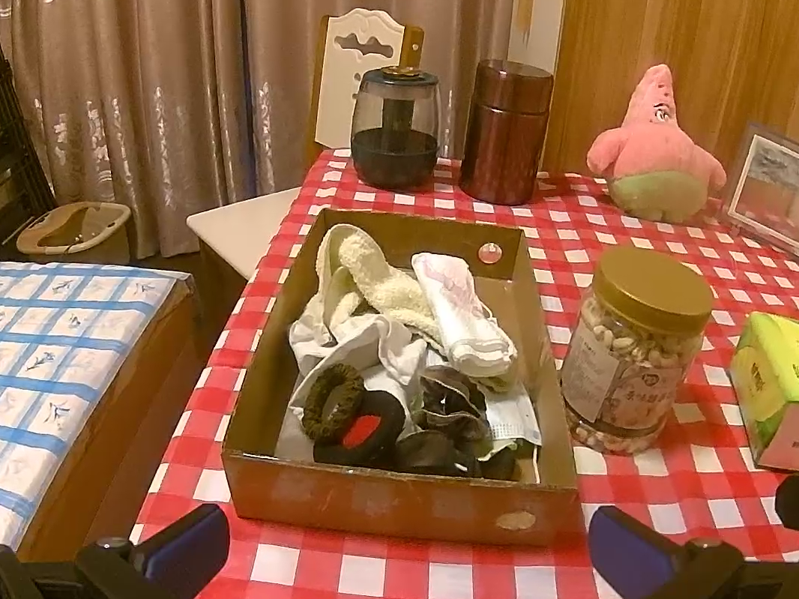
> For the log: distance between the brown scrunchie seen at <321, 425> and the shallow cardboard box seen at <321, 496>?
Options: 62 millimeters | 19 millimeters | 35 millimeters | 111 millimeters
62 millimeters
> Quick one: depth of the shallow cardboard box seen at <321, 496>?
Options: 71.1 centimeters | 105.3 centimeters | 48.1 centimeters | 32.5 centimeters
32.5 centimeters
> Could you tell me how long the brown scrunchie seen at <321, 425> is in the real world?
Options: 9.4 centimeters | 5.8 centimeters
5.8 centimeters
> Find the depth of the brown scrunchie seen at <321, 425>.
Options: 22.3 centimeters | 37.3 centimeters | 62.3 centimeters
37.3 centimeters
